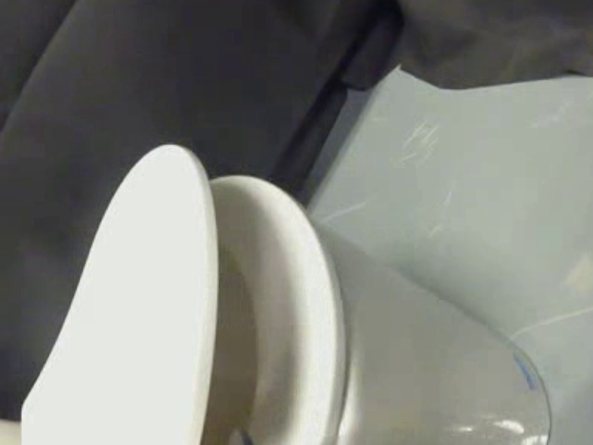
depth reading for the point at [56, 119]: 72.1 cm
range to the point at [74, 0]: 64.7 cm
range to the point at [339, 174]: 93.0 cm
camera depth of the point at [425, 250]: 71.1 cm
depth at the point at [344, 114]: 100.4 cm
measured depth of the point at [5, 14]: 59.5 cm
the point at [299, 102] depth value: 97.1 cm
